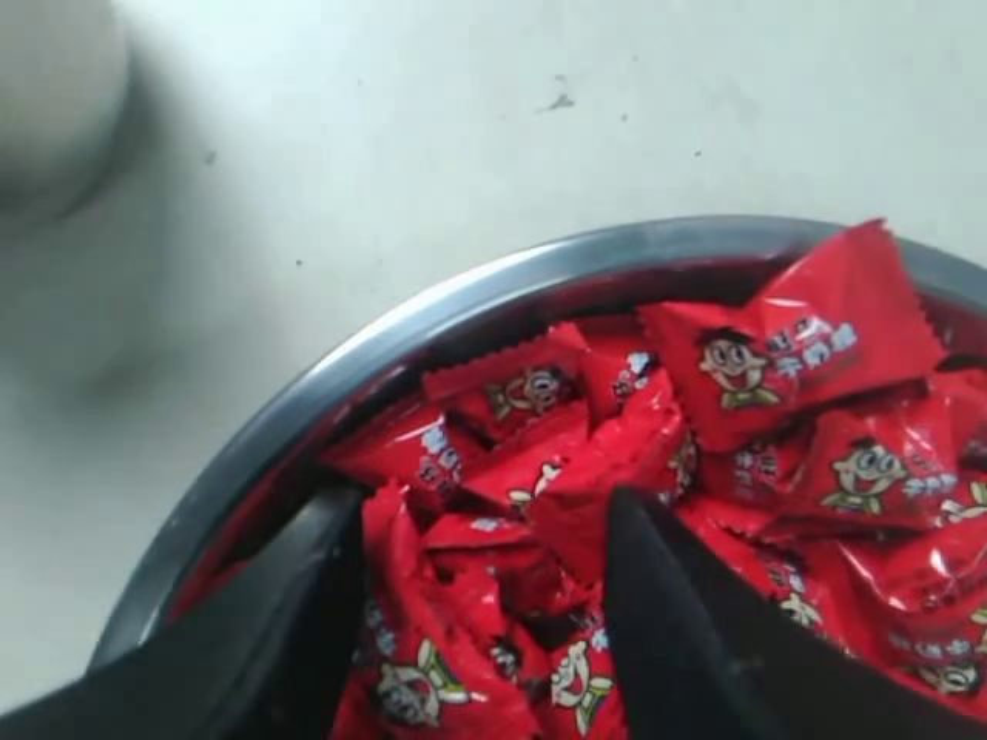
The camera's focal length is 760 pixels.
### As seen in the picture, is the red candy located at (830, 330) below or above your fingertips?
Above.

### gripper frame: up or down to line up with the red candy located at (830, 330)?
Up.

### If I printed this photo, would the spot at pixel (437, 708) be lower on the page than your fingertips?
Yes.

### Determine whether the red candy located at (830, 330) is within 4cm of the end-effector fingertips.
No.

